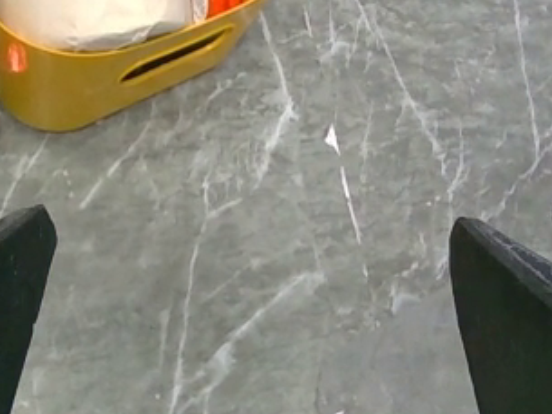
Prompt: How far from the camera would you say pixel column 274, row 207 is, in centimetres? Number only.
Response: 50.4

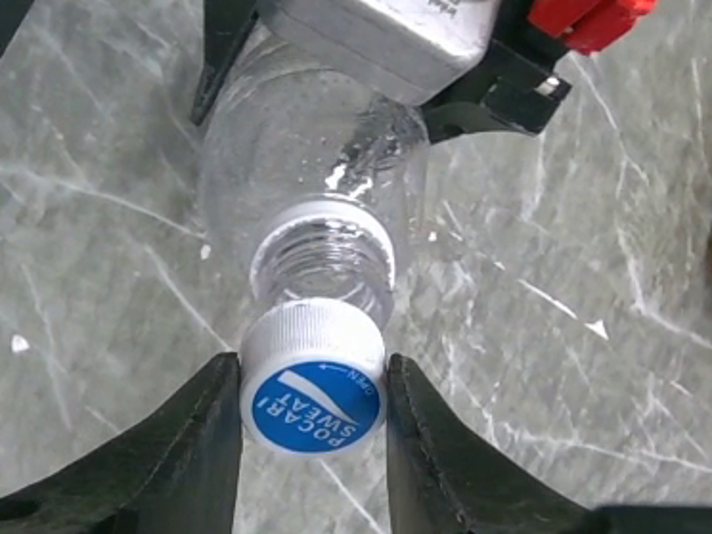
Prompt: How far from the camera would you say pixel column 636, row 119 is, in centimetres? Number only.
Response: 51.4

